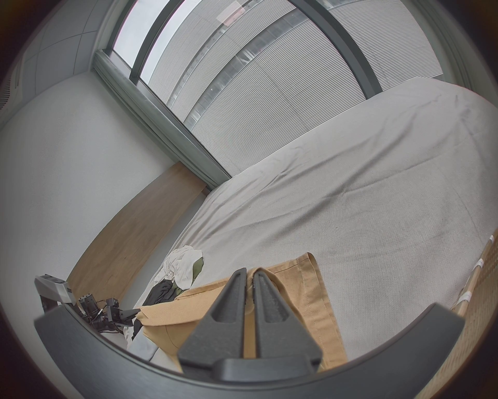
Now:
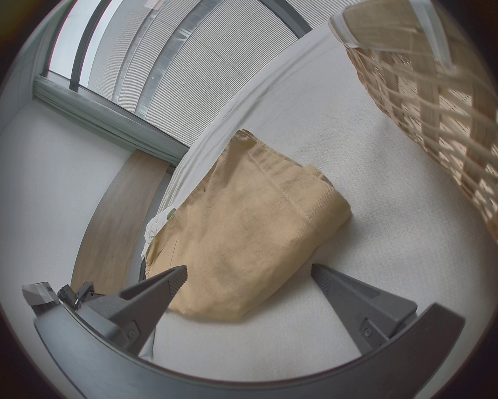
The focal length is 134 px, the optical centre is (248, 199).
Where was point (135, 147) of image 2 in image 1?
[177, 159]
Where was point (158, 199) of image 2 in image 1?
[186, 217]
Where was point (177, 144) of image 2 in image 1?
[218, 169]
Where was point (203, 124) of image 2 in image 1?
[249, 159]
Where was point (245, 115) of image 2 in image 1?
[310, 212]
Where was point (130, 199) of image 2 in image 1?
[158, 210]
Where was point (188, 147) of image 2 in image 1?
[229, 177]
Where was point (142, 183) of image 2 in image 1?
[175, 197]
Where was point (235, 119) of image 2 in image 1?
[293, 200]
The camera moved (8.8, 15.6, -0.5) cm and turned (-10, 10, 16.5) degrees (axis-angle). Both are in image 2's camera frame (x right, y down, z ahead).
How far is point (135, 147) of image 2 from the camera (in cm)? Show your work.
Match in image 1: (177, 159)
Lens distortion: too large to triangulate
Depth by eye ≈ 101.7 cm
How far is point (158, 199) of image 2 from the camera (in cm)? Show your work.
Match in image 1: (186, 217)
Lens distortion: too large to triangulate
Depth by eye ≈ 108.3 cm
